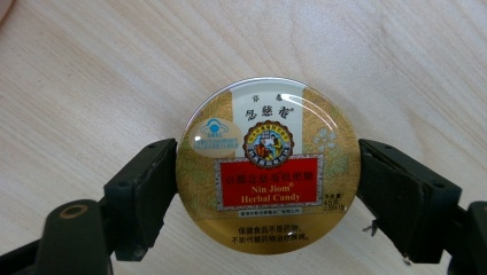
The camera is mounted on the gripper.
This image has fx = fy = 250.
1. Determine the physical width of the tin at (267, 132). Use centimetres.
5.7
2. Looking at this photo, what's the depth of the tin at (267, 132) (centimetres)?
7.4
